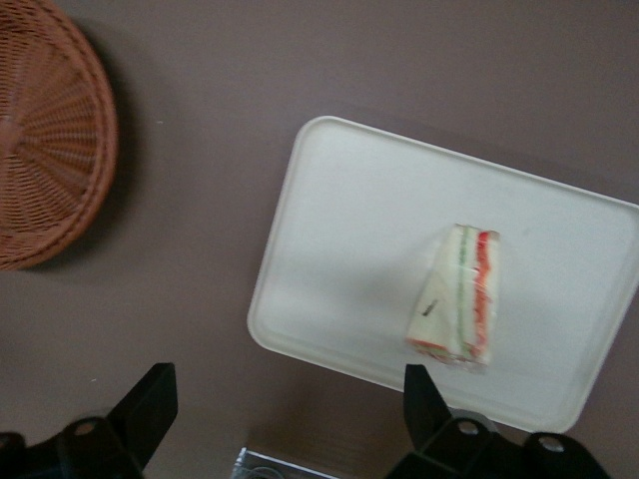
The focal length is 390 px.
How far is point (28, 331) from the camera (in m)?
0.475
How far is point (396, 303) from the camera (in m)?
0.425
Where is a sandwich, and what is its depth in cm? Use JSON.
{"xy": [461, 293], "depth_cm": 39.9}
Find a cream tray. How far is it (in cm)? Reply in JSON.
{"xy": [349, 250], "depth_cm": 42.2}
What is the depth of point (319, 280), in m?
0.430
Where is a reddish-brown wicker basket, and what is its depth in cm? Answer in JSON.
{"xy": [45, 140], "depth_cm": 42.5}
